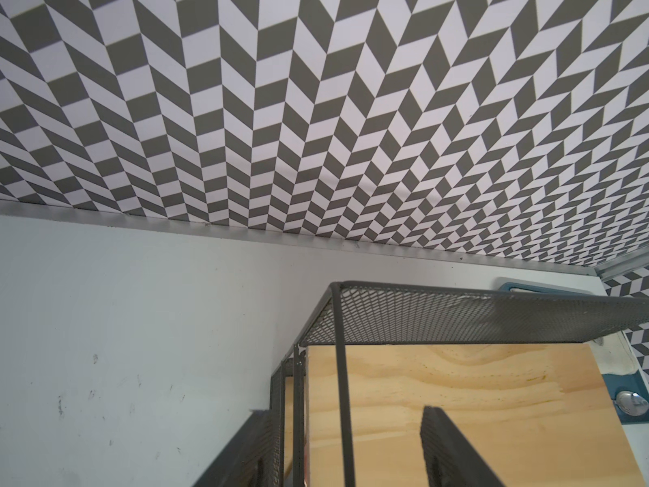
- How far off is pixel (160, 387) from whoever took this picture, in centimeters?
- about 27.2 cm
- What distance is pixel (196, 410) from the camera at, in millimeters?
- about 273 mm
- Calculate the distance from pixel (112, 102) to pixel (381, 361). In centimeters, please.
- about 29.6 cm
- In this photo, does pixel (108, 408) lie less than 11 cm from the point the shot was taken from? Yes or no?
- no
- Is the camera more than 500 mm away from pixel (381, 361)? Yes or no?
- no
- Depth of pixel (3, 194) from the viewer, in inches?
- about 11.8 in
